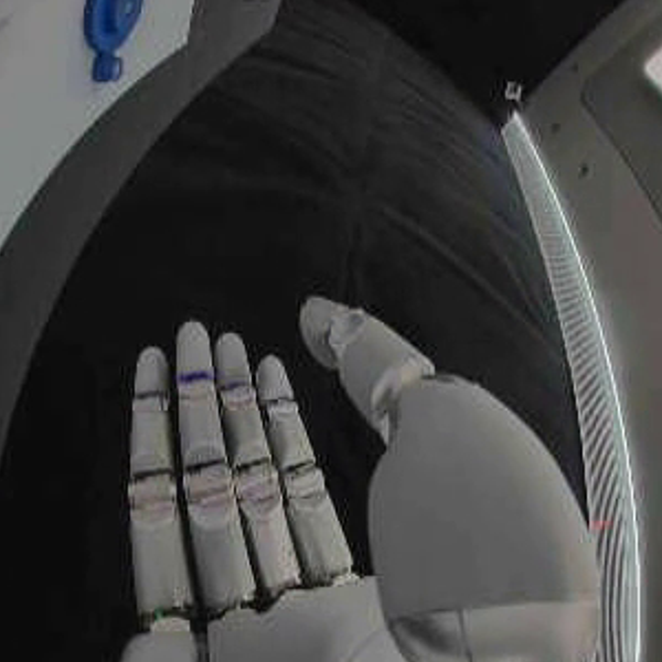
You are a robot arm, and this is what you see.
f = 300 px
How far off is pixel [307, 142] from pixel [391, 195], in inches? about 13.9 inches
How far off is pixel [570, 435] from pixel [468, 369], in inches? about 30.4 inches
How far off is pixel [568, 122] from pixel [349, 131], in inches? about 80.4 inches
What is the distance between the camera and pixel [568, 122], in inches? about 70.7 inches
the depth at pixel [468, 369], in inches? about 36.9 inches
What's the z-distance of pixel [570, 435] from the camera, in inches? about 43.8 inches
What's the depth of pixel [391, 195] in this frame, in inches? about 44.5 inches
